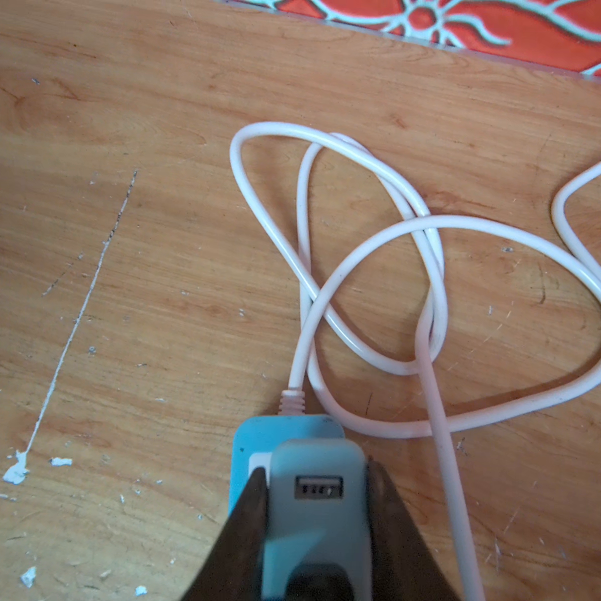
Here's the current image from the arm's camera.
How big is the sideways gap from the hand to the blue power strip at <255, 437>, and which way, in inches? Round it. left: 1 inch
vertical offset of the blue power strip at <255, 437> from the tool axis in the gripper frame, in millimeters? down: 28 millimeters
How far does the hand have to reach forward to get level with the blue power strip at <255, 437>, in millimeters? 41 millimeters
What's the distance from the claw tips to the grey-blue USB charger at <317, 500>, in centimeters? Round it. 1 centimeter
